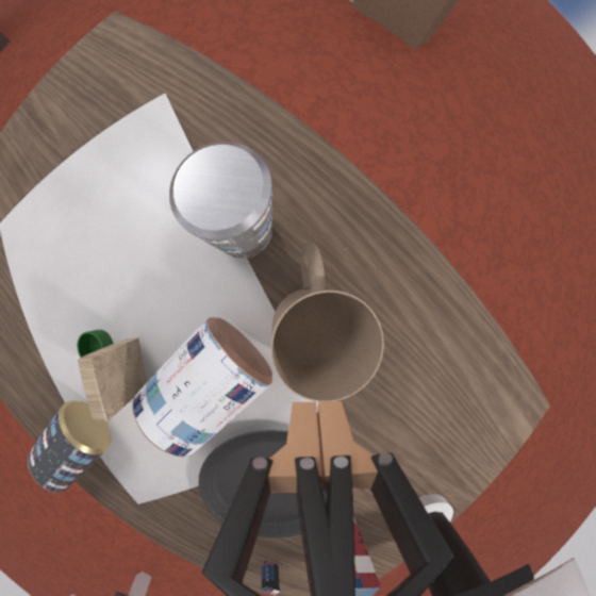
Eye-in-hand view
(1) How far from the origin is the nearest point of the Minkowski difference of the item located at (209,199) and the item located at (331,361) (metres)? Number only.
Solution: 0.028
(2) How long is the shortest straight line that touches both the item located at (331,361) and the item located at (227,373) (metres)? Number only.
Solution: 0.013
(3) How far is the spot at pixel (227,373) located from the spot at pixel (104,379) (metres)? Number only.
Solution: 0.101
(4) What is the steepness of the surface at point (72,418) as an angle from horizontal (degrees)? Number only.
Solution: 90
